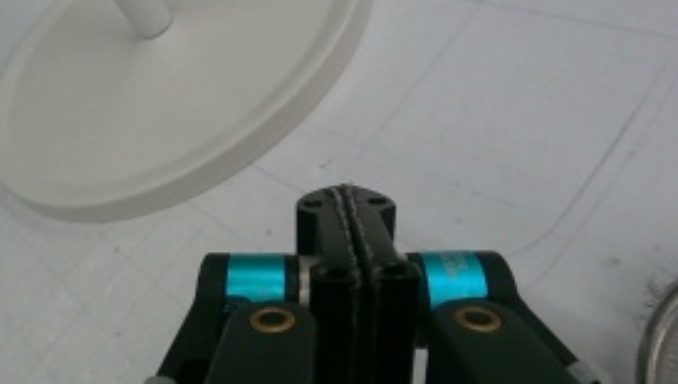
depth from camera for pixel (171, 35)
The camera depth at pixel (171, 35) is 251 millimeters.
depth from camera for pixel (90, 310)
The camera depth at pixel (90, 310) is 187 millimeters.
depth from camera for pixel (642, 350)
The camera depth at pixel (642, 350) is 119 millimeters.
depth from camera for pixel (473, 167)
The camera depth at pixel (473, 167) is 171 millimeters.
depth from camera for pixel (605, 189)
The camera depth at pixel (605, 189) is 155 millimeters.
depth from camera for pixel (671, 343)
The camera depth at pixel (671, 343) is 129 millimeters.
